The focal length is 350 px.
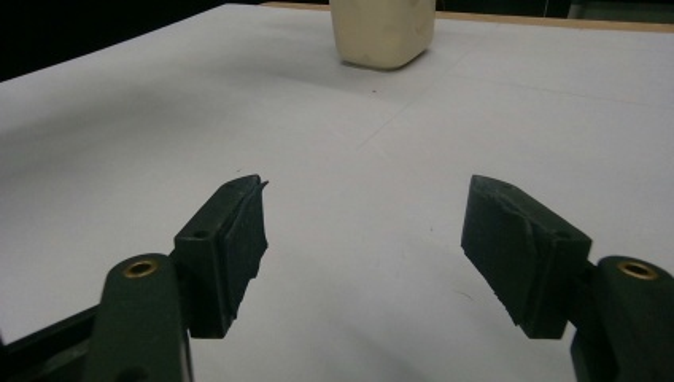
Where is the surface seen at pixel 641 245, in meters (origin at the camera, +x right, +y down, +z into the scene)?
(0.135, 0.024, 0.151)

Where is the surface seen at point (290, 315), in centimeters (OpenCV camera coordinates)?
(-2.0, 5.3, 14.7)

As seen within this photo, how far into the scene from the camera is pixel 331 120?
0.885 ft

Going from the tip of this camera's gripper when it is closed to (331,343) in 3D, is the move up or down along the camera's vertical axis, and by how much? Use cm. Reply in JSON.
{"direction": "down", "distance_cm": 5.3}

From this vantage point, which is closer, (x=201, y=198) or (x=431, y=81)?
(x=201, y=198)

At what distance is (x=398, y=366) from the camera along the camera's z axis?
0.414 feet

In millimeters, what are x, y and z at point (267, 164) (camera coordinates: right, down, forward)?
(-46, -18, 234)

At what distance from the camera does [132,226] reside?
0.20 meters

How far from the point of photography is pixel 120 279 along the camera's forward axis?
0.06 m

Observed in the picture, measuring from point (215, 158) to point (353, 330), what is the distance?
6.47 inches

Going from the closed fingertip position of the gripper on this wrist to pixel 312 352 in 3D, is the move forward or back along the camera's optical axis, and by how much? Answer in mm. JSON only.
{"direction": "forward", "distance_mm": 22}

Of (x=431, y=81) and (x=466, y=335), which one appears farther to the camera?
(x=431, y=81)

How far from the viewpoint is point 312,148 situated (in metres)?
0.24

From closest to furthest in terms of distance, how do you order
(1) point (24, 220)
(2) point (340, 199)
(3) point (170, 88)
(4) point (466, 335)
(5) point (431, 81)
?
(4) point (466, 335) → (2) point (340, 199) → (1) point (24, 220) → (5) point (431, 81) → (3) point (170, 88)

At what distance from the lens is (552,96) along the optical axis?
255mm

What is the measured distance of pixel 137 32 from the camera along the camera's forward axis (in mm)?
651

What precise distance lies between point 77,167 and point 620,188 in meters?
0.36

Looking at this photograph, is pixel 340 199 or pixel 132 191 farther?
pixel 132 191

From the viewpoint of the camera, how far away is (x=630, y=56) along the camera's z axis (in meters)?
0.29

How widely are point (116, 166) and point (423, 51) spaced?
11.75 inches

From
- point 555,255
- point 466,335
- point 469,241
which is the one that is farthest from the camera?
point 466,335

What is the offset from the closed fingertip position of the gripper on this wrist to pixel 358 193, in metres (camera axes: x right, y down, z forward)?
(0.004, -0.005, 0.088)

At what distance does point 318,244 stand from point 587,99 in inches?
8.76

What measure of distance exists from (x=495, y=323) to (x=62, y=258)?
0.727ft

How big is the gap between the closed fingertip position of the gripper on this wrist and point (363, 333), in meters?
0.06

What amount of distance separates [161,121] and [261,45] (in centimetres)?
18.9

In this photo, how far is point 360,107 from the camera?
27.9 cm
